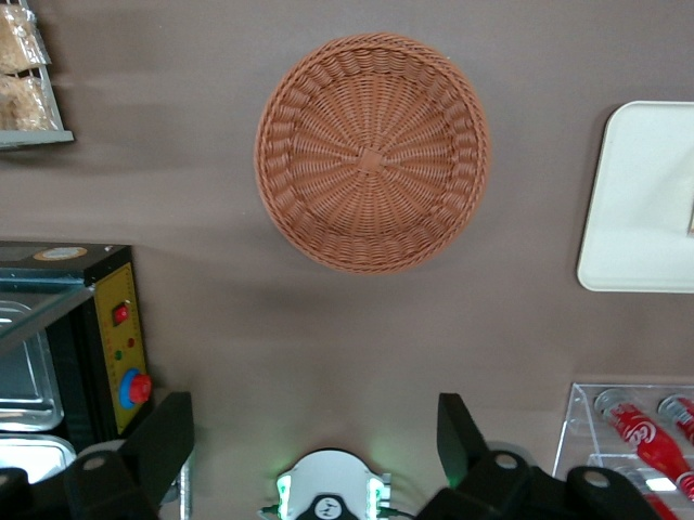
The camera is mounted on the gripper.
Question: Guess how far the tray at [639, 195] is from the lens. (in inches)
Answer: Maybe 23.2 in.

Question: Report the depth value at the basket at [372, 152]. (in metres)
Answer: Around 0.564 m.

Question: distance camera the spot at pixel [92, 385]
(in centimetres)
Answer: 54.4 cm.

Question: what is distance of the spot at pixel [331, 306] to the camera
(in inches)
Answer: I'd say 25.5 in.

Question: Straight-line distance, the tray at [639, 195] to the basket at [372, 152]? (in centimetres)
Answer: About 38.3 cm.

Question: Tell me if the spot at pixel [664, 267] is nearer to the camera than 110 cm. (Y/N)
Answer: Y

